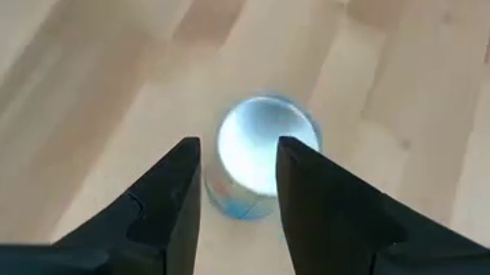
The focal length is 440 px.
Along the gripper's pointing direction, the can seen at x=266, y=119 lies ahead of the fingertips by 0.160 m.
The arm's lateral step to align the jaws with the can seen at x=266, y=119 is 0.034 m to the right.
